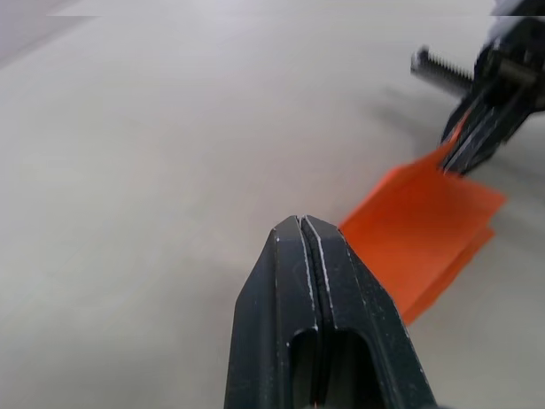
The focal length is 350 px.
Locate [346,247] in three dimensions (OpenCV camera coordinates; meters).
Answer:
(0.016, 0.009, 0.074)

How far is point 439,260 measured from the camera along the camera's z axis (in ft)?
0.50

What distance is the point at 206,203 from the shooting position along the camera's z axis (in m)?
0.18

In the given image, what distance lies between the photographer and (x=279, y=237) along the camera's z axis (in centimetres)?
7.5

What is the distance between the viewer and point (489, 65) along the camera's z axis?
0.620 ft

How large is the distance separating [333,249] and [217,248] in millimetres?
95

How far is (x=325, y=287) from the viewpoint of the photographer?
0.06 m

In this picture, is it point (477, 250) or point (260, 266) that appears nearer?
point (260, 266)

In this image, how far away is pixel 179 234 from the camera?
163 mm

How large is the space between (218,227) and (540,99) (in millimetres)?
183

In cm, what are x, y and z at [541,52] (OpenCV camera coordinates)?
(13.5, -7.6, 17.3)

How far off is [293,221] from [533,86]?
17.5cm

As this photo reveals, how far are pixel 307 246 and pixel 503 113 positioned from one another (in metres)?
0.17

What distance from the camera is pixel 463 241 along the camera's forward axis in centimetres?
15.7

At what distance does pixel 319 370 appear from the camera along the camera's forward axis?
62mm

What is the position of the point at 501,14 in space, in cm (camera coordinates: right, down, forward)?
(12.6, -10.5, 19.0)

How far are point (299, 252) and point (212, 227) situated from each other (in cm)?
10.2

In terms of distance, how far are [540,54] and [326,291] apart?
0.19m

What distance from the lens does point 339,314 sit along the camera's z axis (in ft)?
0.20

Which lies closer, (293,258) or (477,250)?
(293,258)
